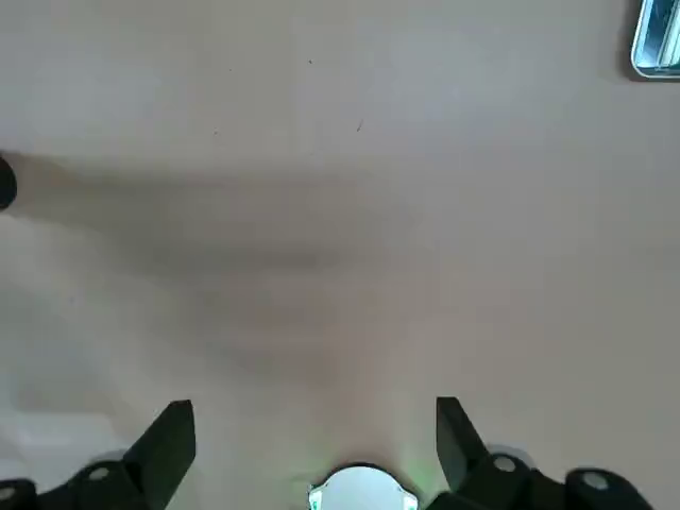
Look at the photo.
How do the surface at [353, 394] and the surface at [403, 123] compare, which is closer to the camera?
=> the surface at [403, 123]
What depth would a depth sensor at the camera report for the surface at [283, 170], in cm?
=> about 55.4 cm
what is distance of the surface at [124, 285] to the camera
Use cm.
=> about 62.6 cm
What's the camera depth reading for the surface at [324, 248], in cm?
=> about 58.3 cm
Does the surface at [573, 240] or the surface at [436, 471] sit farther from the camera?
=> the surface at [436, 471]
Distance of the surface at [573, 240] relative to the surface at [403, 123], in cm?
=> about 27.8 cm
